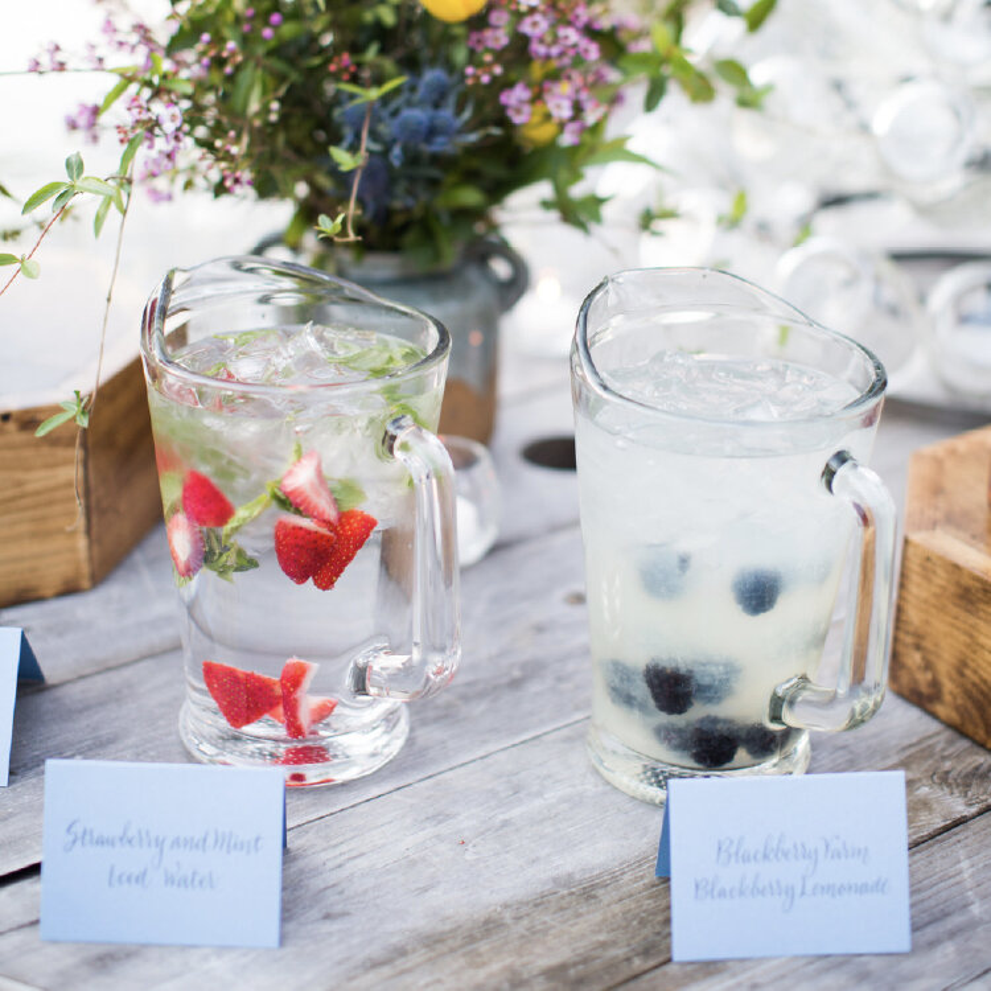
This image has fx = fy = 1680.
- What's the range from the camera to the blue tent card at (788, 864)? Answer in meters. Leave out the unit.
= 0.661
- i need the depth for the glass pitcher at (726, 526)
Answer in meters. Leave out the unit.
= 0.674
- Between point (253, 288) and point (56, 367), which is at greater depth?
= point (56, 367)
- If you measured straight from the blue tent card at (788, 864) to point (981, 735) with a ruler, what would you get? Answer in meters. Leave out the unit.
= 0.171
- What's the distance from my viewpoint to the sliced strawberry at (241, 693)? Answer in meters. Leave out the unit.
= 0.713
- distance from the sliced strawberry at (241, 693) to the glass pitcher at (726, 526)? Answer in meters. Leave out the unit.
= 0.216
